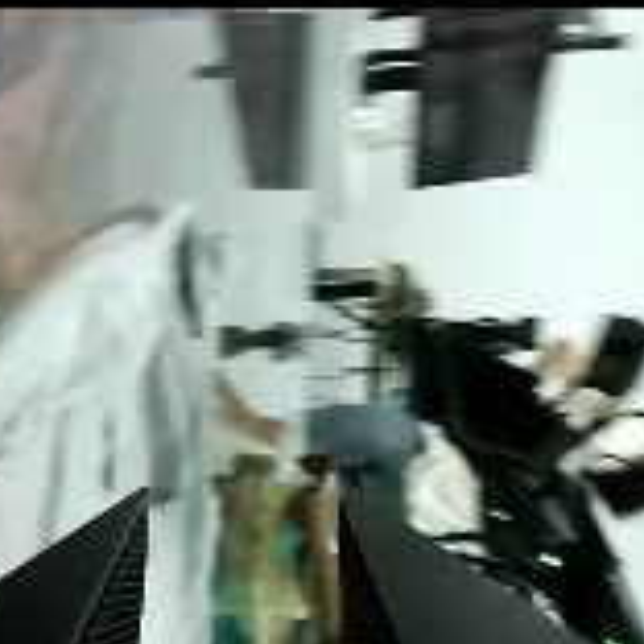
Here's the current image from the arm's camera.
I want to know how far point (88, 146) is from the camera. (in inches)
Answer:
19.2 inches
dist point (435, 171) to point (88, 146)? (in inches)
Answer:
97.5 inches
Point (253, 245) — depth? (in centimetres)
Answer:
93.5 centimetres
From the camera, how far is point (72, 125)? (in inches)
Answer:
18.4 inches
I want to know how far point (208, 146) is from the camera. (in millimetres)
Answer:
748 millimetres
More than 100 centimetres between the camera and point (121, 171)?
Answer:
No
